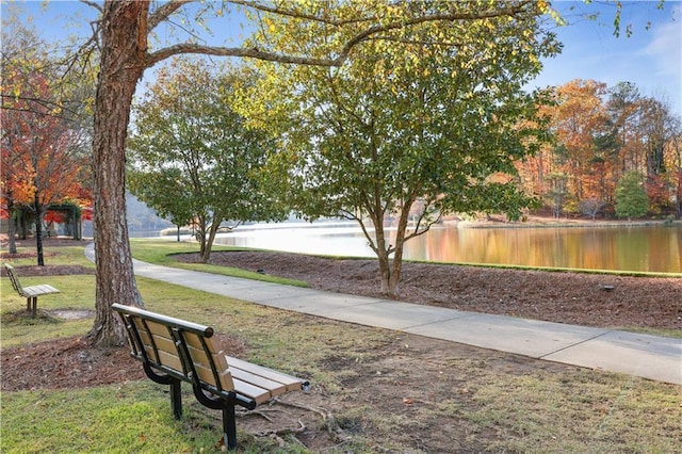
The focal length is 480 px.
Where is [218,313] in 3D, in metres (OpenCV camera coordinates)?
(-2.01, 1.43, 7.97)

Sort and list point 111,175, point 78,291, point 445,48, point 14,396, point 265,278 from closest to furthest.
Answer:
point 14,396, point 111,175, point 445,48, point 78,291, point 265,278

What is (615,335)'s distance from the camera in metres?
6.23

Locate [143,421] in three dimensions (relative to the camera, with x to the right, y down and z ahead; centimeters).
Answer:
(-148, 146, 364)

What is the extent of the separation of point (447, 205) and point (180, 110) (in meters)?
11.4

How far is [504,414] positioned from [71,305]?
813 cm

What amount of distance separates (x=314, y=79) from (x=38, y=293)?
6218 millimetres

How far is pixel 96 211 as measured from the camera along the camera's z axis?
561cm

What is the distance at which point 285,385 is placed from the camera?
3.28 meters

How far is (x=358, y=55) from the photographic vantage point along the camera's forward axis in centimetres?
921

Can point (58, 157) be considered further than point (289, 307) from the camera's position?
Yes

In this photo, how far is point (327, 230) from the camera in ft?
198

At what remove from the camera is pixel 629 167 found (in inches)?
2351

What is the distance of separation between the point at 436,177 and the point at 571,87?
2207 inches

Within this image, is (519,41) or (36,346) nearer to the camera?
(36,346)

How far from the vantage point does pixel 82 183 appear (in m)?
30.4

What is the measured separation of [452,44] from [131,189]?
14257mm

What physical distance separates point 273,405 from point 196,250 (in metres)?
20.4

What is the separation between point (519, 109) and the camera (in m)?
9.08

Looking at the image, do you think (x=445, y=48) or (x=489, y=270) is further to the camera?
(x=489, y=270)

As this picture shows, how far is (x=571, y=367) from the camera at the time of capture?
4.87 metres

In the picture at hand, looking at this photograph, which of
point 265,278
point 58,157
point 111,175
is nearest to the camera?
point 111,175

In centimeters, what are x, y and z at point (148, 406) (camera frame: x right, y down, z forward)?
(-155, 145, 391)
